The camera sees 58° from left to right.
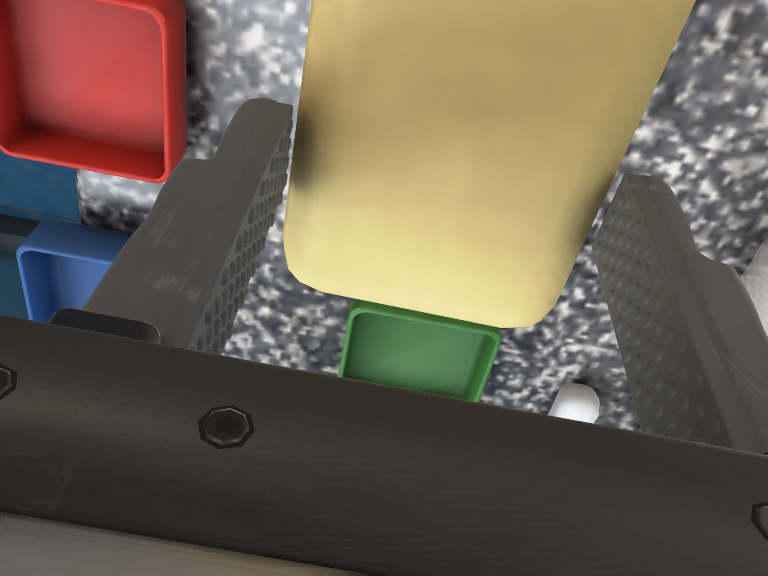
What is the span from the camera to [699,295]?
113 mm

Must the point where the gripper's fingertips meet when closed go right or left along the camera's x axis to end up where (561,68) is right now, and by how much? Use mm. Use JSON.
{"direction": "right", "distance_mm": 18}

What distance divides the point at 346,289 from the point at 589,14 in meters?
0.079

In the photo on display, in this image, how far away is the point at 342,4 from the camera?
0.408ft

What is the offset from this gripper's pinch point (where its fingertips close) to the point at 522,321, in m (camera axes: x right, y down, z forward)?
(0.019, 0.032, 0.017)

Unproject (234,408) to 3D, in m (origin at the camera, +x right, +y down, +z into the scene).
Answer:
(-0.013, 0.011, 0.062)

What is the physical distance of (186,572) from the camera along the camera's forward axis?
49 millimetres

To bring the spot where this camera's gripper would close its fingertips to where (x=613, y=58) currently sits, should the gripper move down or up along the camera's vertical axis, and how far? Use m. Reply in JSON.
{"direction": "up", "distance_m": 0.018}

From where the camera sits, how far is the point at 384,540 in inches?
2.16

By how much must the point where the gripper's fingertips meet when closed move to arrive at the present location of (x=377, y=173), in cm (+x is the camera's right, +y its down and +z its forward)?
(-1.6, 0.0, -0.7)

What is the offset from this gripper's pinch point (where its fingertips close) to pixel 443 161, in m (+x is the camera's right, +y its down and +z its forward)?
(-0.002, -0.002, -0.010)

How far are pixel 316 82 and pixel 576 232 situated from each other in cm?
6.4

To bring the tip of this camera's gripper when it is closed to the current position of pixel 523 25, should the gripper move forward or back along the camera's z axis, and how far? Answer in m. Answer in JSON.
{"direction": "back", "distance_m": 0.027}

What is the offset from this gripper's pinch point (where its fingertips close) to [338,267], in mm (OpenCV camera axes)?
(-25, 19, 9)

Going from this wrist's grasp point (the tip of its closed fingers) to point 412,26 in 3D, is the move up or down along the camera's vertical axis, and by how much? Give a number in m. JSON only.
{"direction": "up", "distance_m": 0.023}

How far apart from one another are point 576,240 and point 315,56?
6.8cm

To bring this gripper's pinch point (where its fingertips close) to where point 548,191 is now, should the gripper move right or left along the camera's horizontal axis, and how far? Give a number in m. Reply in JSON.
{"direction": "right", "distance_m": 0.020}

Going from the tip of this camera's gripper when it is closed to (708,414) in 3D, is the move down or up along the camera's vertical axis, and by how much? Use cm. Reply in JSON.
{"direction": "down", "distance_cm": 4.1}

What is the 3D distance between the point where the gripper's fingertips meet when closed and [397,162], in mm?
15

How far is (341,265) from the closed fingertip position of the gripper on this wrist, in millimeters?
32
